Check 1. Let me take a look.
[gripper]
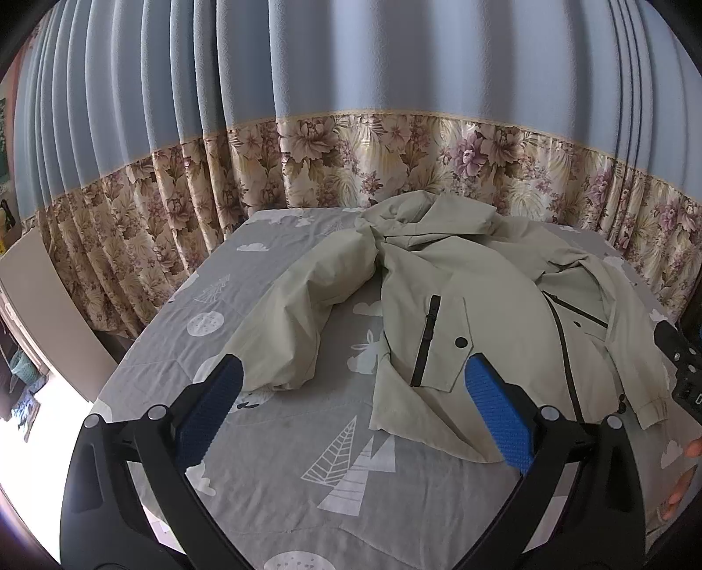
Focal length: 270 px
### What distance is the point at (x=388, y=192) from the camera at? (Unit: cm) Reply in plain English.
Roughly 66.1 cm.

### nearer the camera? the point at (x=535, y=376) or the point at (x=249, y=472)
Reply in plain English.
The point at (x=249, y=472).

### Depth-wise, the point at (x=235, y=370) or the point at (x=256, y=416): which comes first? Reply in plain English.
That would be the point at (x=235, y=370).

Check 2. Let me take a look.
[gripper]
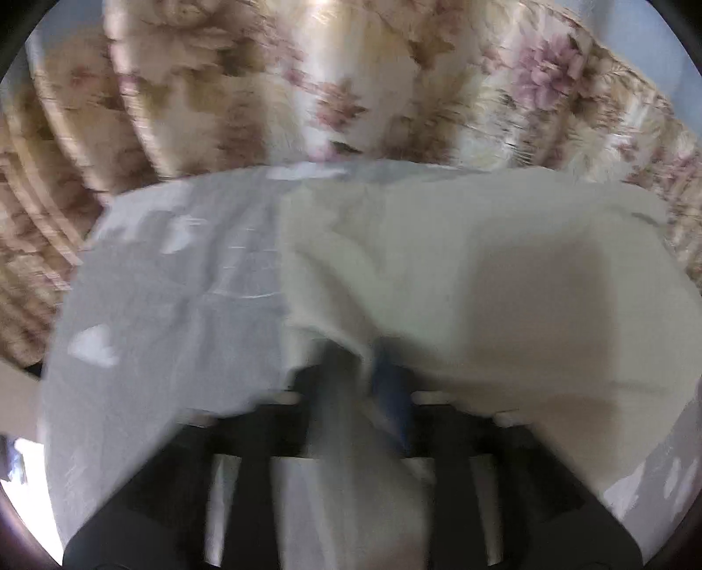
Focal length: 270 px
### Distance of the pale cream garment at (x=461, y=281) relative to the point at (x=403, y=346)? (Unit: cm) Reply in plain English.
I get 6.8 cm.

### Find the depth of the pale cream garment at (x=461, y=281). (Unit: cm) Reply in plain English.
Its depth is about 18.6 cm.

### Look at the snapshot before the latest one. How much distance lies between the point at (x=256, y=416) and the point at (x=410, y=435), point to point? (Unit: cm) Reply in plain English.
Approximately 15.9 cm.

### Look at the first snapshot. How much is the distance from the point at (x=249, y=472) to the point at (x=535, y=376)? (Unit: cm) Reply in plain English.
Roughly 30.4 cm in a straight line.

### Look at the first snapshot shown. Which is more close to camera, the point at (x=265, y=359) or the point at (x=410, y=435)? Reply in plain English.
I'd say the point at (x=410, y=435).

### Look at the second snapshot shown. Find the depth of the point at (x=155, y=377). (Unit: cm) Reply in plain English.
That's 14.9 cm.

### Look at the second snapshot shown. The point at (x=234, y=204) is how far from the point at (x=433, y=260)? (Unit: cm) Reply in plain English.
That's roughly 18.9 cm.

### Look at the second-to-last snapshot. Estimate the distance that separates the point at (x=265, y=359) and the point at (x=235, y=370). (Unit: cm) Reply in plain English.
approx 16.6 cm

